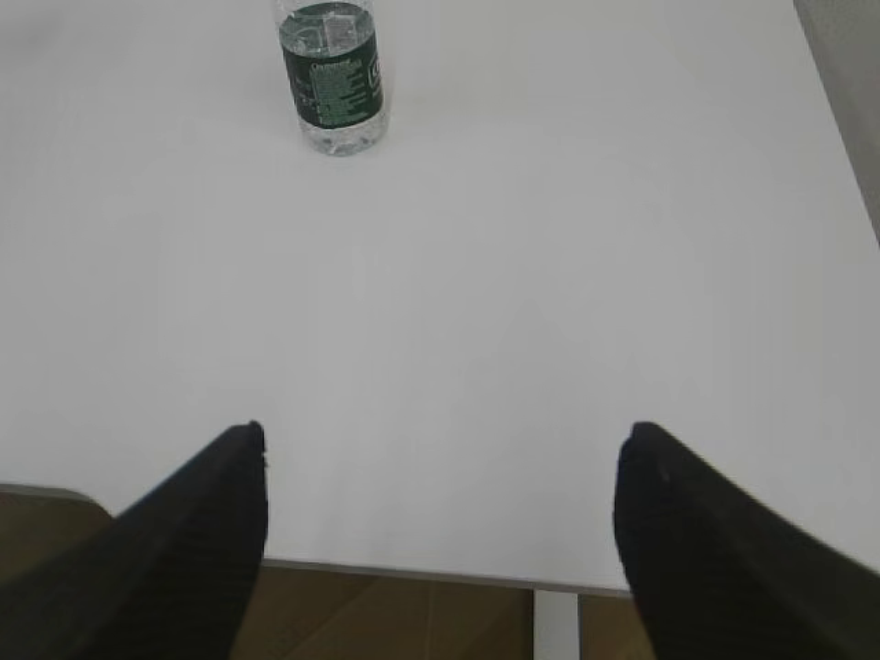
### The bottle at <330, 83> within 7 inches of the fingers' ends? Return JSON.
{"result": false}

